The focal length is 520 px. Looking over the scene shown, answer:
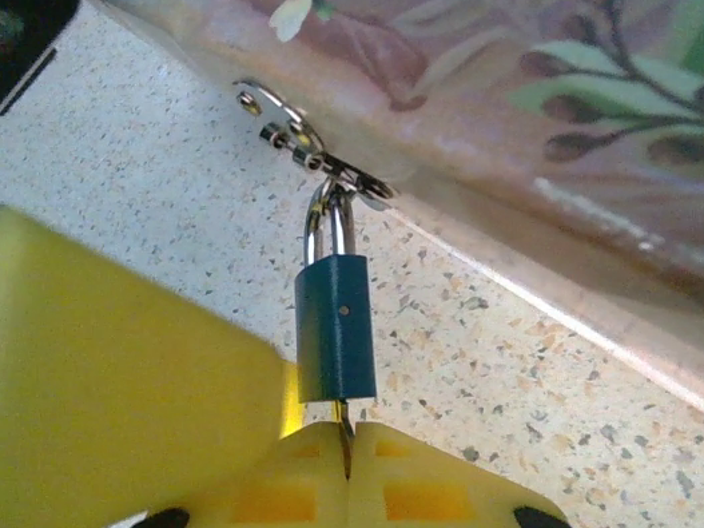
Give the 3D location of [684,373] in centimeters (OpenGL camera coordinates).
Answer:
(6.7, -2.2, -10.6)

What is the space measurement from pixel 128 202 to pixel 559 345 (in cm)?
20.4

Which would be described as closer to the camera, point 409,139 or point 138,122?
point 409,139

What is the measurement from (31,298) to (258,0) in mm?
59

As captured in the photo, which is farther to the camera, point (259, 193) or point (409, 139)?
point (259, 193)

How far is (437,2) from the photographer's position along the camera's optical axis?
65mm

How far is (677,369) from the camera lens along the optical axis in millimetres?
107

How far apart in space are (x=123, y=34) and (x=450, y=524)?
35.3 cm

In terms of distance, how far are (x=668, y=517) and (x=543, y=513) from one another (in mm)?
56

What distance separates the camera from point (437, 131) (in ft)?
0.202

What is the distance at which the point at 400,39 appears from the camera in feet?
0.220

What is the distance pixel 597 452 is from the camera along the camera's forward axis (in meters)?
0.110

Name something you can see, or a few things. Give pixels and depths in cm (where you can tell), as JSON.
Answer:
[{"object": "padlock", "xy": [337, 334], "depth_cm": 8.7}, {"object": "little metal clasp", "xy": [314, 153], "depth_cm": 9.2}, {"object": "pink flowery tin", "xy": [513, 80]}, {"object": "key", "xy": [346, 425], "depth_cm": 8.8}]

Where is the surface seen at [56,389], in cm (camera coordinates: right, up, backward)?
(-2.7, -1.2, -4.7)

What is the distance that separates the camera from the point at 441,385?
13.3cm

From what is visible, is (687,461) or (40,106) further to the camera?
(40,106)

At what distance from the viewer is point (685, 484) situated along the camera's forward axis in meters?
0.100

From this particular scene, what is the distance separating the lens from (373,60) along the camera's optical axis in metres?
0.069
